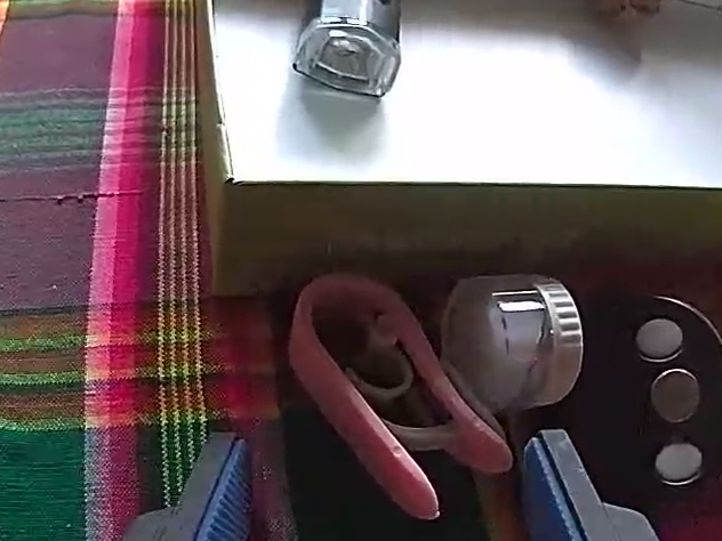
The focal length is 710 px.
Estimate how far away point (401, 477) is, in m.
0.118
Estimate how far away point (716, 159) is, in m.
0.219
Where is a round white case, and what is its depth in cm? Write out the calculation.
Pixel: (518, 340)
Opposite edges: (440, 349), (583, 343)
Size in pixels = √((583 − 440)² + (349 − 343)²) = 143 px
True size ≈ 2.7 cm
Depth = focal length × true size ÷ size in pixels = 710 × 2.7 ÷ 143 = 13.4 cm
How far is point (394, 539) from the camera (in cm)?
12.6
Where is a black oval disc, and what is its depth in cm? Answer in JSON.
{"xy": [666, 397], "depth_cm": 12.9}
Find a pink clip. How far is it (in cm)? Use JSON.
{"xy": [386, 397], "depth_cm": 13.0}
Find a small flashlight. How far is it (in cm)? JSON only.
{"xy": [349, 26], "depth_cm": 17.4}
